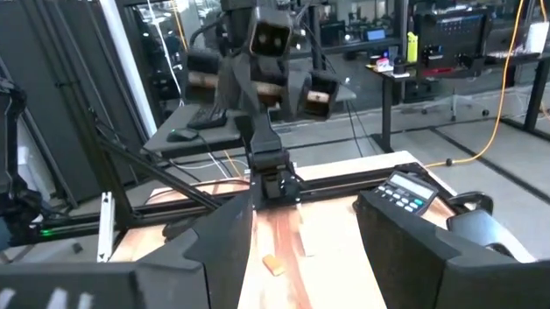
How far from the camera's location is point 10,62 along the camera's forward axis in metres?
2.315

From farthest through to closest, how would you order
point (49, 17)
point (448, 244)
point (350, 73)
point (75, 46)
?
1. point (350, 73)
2. point (75, 46)
3. point (49, 17)
4. point (448, 244)

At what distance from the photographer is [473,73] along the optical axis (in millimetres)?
2018

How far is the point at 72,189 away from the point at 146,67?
1589 millimetres

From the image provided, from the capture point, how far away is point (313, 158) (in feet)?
8.980

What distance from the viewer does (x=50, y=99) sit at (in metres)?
2.462

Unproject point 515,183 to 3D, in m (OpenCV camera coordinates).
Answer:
(1.709, 0.206, 1.955)

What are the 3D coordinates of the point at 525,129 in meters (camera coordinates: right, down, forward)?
(2.434, -0.246, 2.664)

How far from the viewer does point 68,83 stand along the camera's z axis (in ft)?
1.792

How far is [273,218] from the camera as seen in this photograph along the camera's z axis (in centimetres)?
64.6

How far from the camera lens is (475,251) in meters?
0.061

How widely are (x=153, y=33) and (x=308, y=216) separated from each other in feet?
11.209

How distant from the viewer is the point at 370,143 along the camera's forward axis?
2870 millimetres

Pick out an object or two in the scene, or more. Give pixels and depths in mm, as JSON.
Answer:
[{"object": "calculator", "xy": [403, 191], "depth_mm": 615}]

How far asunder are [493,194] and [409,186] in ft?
5.719

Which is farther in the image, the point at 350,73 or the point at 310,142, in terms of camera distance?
the point at 350,73

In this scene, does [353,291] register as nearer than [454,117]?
Yes

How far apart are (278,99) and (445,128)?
10.546ft
